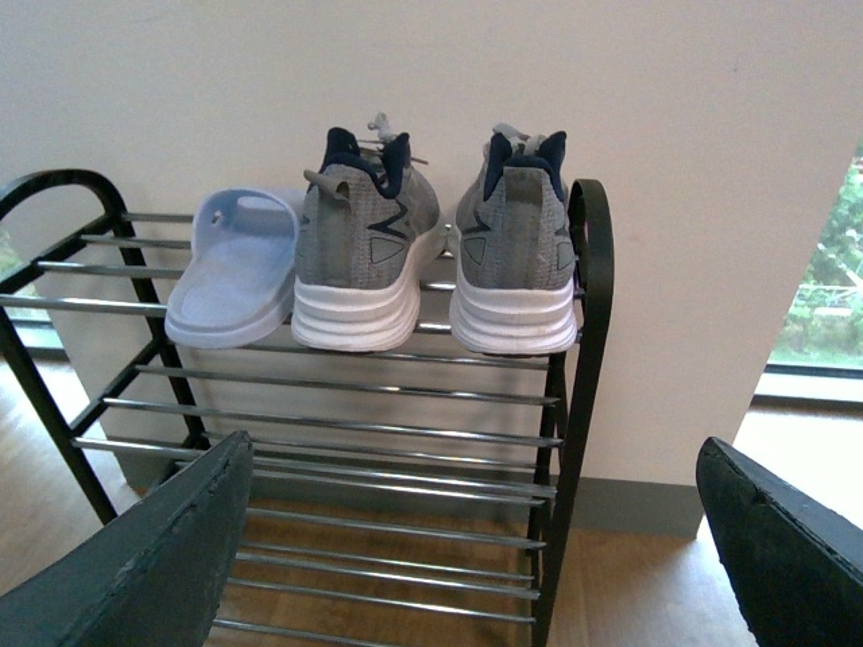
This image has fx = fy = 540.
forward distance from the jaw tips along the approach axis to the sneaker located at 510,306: 22.2 centimetres
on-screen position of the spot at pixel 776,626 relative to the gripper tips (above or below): Below
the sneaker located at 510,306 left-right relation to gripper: Right
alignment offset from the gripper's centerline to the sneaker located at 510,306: Right by 4.0 centimetres / down by 8.6 centimetres
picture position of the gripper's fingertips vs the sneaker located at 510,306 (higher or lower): Lower
